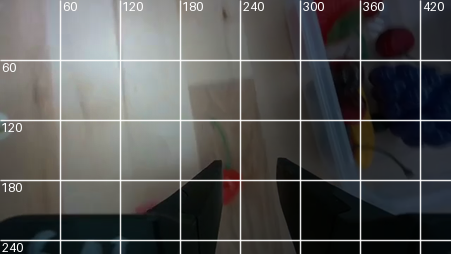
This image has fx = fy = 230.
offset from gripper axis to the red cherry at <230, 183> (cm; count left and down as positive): 1, 2
